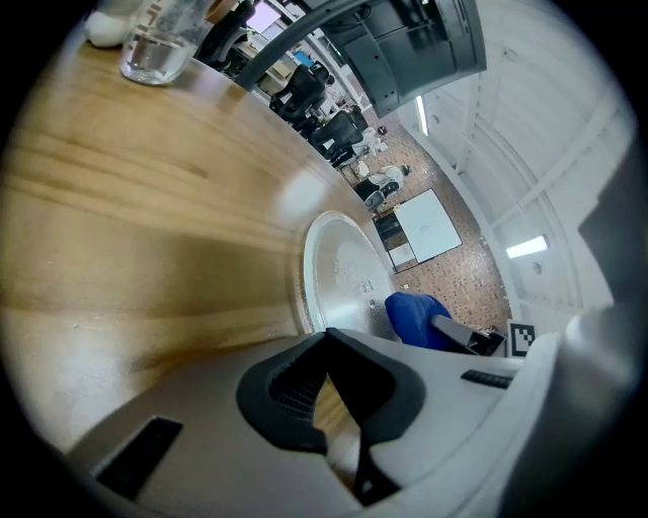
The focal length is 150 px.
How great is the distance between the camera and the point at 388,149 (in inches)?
133.04

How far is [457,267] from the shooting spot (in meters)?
2.772

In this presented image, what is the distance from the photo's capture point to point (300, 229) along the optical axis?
14.4 centimetres

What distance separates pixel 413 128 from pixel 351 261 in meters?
4.957

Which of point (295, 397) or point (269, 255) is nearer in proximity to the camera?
point (295, 397)

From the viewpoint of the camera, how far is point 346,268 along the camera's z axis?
0.180 m

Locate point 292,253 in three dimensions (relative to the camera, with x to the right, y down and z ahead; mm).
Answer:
(-27, -5, 122)

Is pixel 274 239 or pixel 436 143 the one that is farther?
pixel 436 143

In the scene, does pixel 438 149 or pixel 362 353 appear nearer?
pixel 362 353

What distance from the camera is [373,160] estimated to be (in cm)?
356.6

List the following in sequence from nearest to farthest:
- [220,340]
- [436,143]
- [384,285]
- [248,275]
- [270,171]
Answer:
1. [220,340]
2. [248,275]
3. [270,171]
4. [384,285]
5. [436,143]

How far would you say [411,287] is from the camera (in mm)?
3240

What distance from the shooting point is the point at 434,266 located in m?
3.007

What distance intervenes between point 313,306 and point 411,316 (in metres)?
0.187

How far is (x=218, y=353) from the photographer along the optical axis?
53mm

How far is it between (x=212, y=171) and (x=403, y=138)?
4.883m

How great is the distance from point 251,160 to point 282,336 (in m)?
0.152

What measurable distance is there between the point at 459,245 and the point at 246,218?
324.3 centimetres

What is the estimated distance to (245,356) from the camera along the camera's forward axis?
6.8 centimetres

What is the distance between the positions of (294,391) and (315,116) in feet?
8.527

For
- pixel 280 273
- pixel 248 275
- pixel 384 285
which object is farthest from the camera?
pixel 384 285

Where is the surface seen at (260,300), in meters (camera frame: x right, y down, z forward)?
(-0.037, 0.024, 0.083)

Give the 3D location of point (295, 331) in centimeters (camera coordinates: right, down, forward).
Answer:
(-2.0, 4.7, 9.3)
